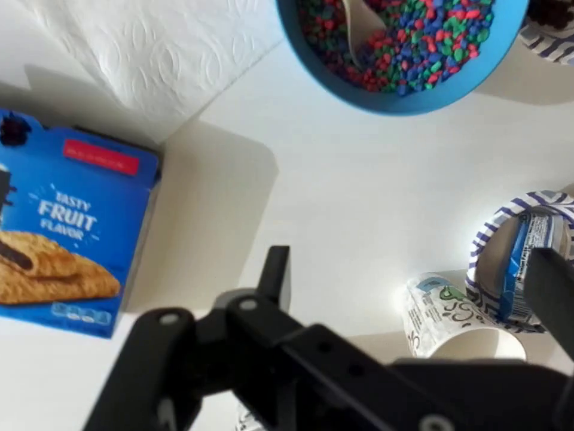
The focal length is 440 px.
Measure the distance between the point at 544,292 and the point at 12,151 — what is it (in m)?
0.343

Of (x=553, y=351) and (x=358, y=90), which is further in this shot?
(x=553, y=351)

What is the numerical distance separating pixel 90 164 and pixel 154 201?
6.0 cm

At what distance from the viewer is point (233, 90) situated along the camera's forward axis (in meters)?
0.359

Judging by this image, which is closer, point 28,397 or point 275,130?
point 275,130

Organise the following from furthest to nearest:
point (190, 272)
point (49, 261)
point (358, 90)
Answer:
point (190, 272), point (49, 261), point (358, 90)

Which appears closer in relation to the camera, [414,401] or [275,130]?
[414,401]

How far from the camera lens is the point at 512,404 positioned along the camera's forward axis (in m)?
0.081

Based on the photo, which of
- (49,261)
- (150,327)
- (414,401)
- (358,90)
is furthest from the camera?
(49,261)

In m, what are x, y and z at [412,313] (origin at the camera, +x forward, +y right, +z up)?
(0.381, 0.112, -0.087)

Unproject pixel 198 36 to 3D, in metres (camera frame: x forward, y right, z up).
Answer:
(0.345, -0.067, 0.137)

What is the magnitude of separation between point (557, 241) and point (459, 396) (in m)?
0.378

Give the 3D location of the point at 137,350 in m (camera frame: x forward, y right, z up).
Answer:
(0.099, -0.033, -0.030)

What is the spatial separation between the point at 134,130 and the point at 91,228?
0.278 feet

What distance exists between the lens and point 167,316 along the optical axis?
109 millimetres

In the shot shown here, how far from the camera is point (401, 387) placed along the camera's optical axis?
0.075 metres

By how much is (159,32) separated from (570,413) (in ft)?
1.158

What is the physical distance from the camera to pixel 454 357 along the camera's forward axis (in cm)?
37.6

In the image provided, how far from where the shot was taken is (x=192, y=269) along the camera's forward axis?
1.345ft

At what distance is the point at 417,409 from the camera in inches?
2.77

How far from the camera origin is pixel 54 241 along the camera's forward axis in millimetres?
351

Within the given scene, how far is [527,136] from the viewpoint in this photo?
1.258ft

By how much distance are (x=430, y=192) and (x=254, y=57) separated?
7.66 inches
